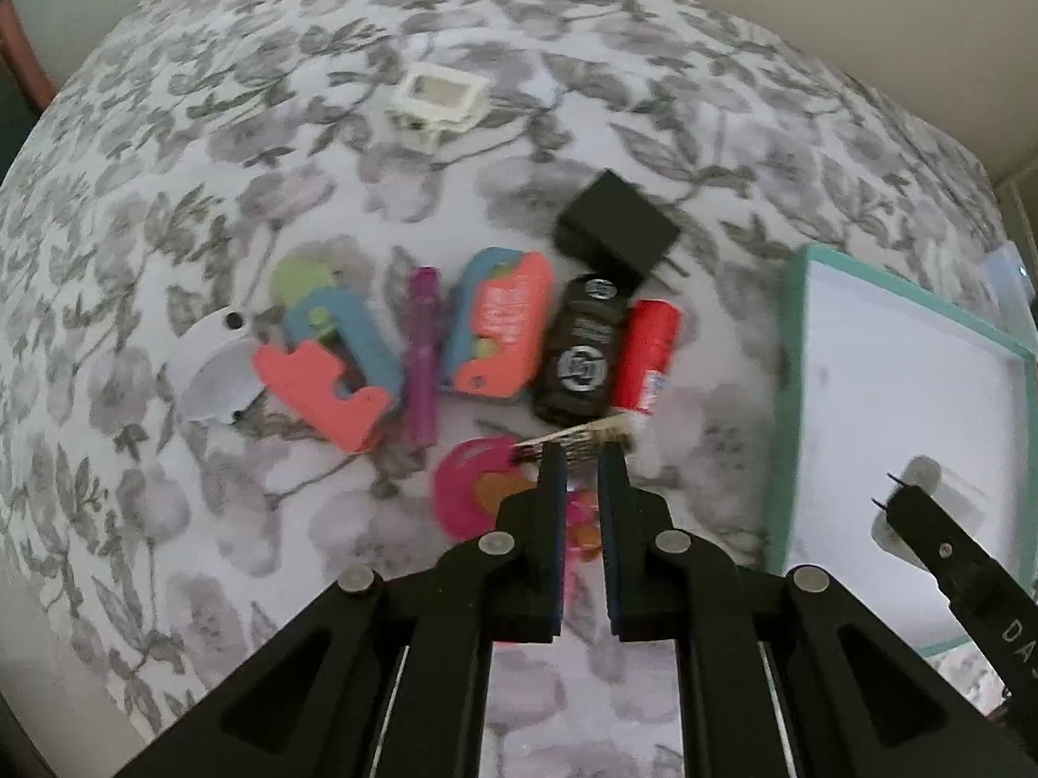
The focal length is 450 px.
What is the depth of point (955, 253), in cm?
28.8
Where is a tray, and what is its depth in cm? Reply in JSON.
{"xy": [787, 387], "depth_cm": 20.5}
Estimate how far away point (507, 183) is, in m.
0.236
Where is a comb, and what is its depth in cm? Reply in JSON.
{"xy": [579, 442], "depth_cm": 16.7}
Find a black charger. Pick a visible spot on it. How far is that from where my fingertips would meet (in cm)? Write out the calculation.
Where the fingertips would meet: pixel (575, 457), depth ≈ 13.1 cm
Black charger: pixel (619, 233), depth ≈ 20.6 cm
Forward = object depth − fingertip depth = 20.6 − 13.1 = 7.5 cm
Right of the fingertips ≈ 2.0 cm
Down from the fingertips ≈ -8.5 cm
Distance = √(forward² + right² + down²) = √(7.5² + 2.0² + (-8.5)²) = 11.5 cm
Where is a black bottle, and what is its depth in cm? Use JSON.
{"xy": [586, 350], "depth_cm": 18.6}
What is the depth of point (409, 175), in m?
0.229
